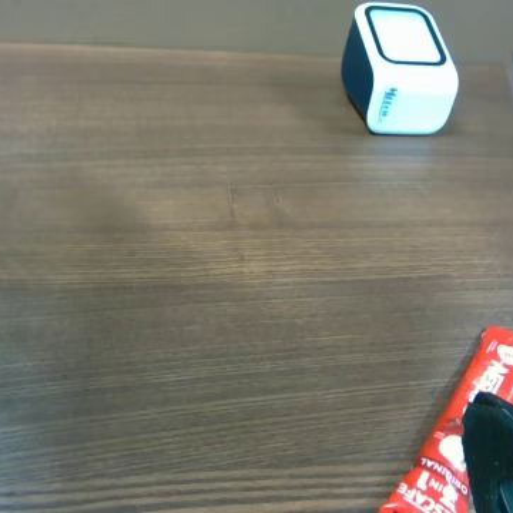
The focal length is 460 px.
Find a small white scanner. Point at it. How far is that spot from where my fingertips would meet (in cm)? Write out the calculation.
Where the fingertips would meet: at (224, 421), depth: about 9.5 cm
Small white scanner: at (399, 71), depth: about 43.1 cm
Forward = object depth - fingertip depth = 43.1 - 9.5 = 33.6 cm
Right of the fingertips: about 16.0 cm
Down from the fingertips: about -20.8 cm
Total distance = sqrt(forward^2 + right^2 + down^2) = sqrt(33.6^2 + 16.0^2 + (-20.8)^2) = 42.6 cm
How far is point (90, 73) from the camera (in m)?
0.500
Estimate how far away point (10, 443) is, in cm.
21.7
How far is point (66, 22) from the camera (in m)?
0.534
